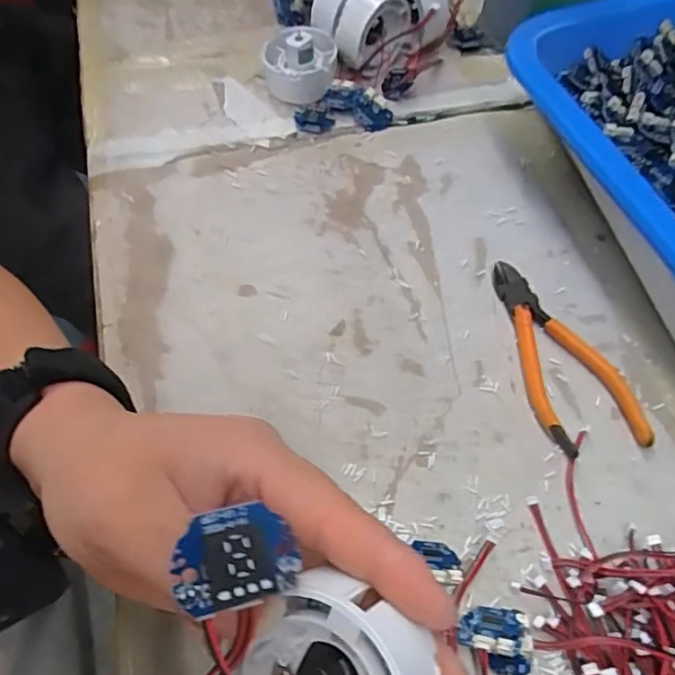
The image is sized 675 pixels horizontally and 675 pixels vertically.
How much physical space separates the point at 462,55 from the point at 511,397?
311mm

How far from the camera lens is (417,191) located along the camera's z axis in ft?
1.380

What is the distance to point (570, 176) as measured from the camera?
420 mm

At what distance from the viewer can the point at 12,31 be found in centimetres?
73.7

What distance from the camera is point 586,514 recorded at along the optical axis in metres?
0.293

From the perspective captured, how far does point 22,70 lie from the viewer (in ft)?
2.328

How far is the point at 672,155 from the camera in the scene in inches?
14.91

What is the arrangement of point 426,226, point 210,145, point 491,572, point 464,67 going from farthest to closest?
point 464,67 → point 210,145 → point 426,226 → point 491,572

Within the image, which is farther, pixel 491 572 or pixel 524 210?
pixel 524 210

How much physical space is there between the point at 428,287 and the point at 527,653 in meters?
0.215

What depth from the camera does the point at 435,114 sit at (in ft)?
1.533

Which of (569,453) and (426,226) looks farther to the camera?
(426,226)

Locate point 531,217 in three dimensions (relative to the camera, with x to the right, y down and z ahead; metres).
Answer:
(0.129, -0.077, 0.405)

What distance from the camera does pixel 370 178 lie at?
42.8 centimetres

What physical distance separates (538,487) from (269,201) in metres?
0.254

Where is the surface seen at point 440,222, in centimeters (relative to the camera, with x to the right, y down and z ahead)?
(6.8, -7.4, 40.3)

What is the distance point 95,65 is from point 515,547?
462 mm

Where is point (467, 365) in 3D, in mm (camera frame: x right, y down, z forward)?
(75, 18, 341)

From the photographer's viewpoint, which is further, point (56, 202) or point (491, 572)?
point (56, 202)

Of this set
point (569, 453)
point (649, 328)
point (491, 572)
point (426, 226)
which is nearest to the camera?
point (491, 572)

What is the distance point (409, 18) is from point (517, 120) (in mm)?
113

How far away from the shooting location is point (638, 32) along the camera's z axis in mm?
422

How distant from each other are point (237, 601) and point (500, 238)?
328mm
